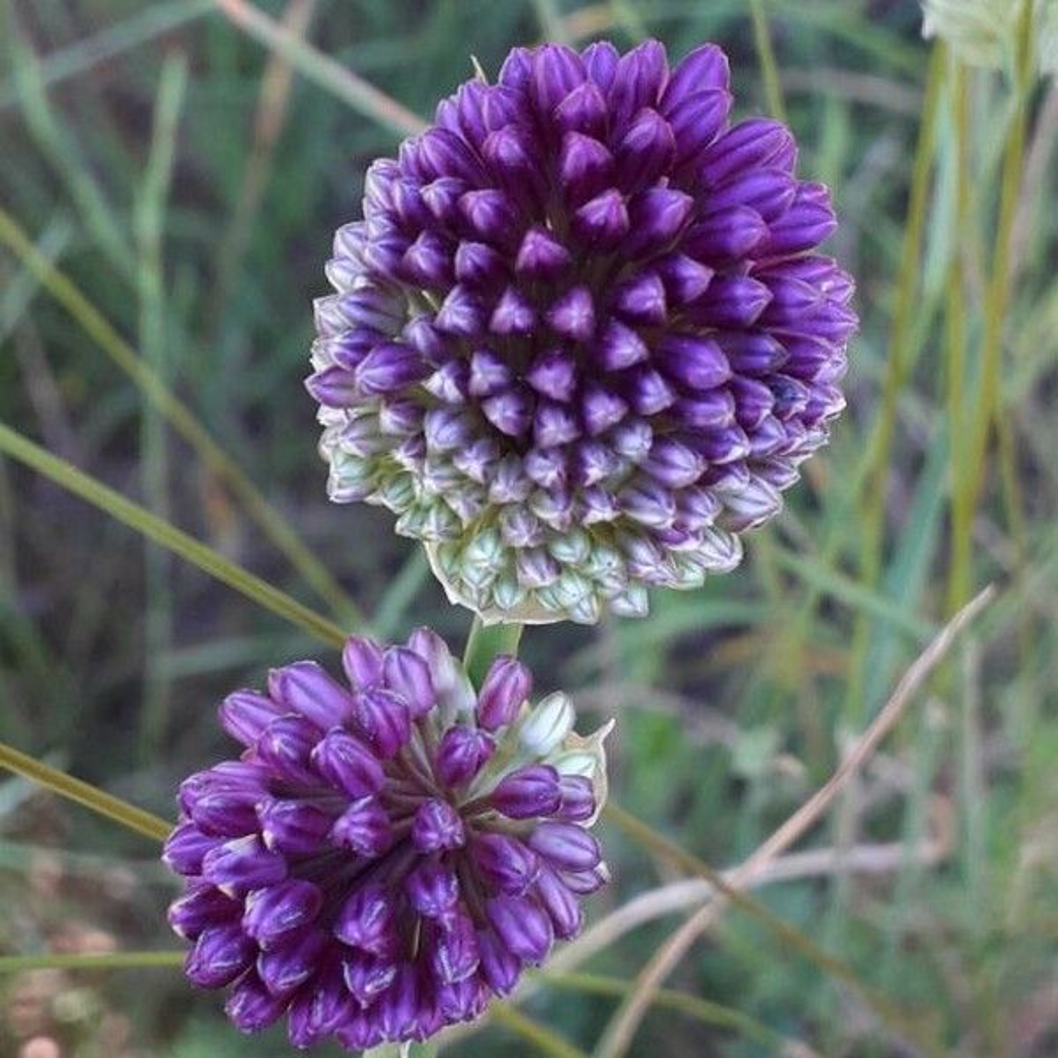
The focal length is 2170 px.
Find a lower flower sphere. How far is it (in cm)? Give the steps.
Position in the image: (387, 845)
Opposite edges: (189, 958), (602, 732)
Size in pixels = sqrt((602 - 189)**2 + (958 - 732)**2) = 471 px
True size ~ 2.8 cm
Depth = focal length * true size / size in pixels = 2170 * 2.8 / 471 = 12.9 cm
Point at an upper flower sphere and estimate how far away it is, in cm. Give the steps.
Position in the image: (584, 332)
Opposite edges: (473, 607), (706, 46)
Size in pixels = sqrt((706 - 473)**2 + (607 - 46)**2) = 607 px
True size ~ 3.7 cm
Depth = focal length * true size / size in pixels = 2170 * 3.7 / 607 = 13.2 cm
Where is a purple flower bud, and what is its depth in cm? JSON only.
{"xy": [746, 150], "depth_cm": 13.2}
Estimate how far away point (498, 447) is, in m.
0.131
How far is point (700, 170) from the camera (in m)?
0.133
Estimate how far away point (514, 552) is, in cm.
13.4
